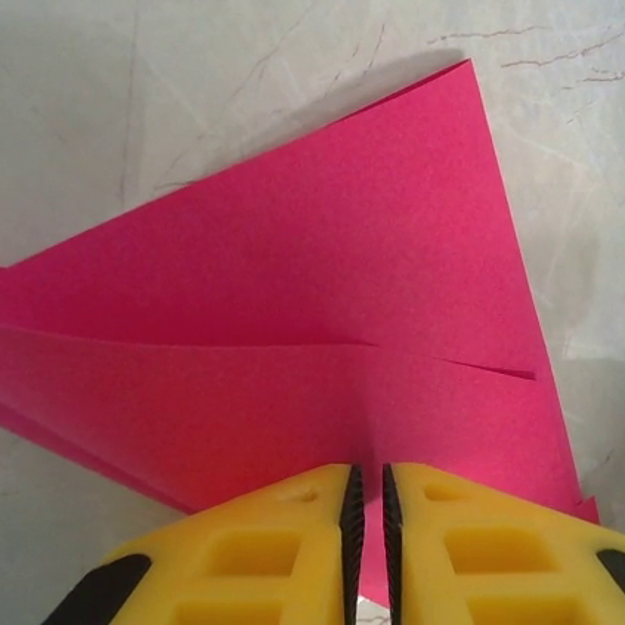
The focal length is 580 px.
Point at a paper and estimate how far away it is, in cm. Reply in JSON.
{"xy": [319, 306], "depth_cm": 8.2}
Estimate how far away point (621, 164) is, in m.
0.111
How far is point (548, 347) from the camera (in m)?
0.111
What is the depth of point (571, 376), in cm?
11.7
